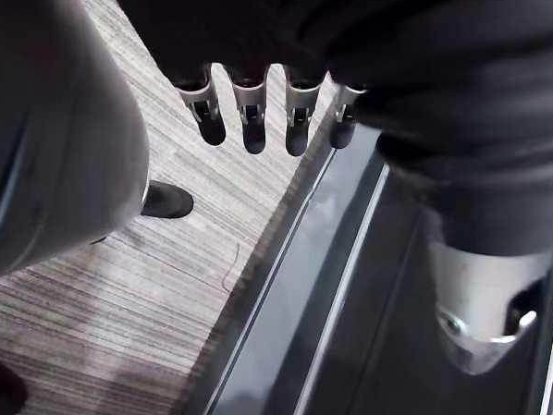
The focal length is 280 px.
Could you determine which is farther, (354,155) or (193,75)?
(354,155)

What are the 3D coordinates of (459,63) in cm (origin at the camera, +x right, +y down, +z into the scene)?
(3.2, -2.5, 4.8)

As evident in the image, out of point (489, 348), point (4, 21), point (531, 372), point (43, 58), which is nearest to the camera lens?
point (489, 348)

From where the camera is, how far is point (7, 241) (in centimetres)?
14.7

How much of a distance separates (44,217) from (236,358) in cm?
40.4

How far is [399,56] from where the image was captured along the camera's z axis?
2.11 inches

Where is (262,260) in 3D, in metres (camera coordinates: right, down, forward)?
(-0.031, 0.118, 0.625)

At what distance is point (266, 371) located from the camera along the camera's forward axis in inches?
19.78

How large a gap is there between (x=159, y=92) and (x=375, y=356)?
74.0 centimetres

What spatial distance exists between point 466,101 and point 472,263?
46mm

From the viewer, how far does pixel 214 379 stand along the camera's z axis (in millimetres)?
476

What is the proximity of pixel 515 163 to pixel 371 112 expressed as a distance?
32 mm

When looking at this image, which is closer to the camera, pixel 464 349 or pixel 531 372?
pixel 464 349

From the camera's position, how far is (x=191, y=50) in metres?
0.083

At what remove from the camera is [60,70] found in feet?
0.499

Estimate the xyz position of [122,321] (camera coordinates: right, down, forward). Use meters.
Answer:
(-0.277, 0.206, 0.515)

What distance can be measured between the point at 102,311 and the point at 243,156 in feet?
1.355

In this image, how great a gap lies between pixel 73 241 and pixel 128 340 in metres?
0.390

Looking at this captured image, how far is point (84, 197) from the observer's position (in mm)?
196

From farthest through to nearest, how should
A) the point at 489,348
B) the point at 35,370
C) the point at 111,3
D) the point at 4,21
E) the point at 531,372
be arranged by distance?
the point at 111,3
the point at 35,370
the point at 531,372
the point at 4,21
the point at 489,348

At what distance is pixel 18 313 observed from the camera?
44.4 centimetres

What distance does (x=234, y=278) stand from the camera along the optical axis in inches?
24.91

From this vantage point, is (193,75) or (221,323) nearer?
(193,75)
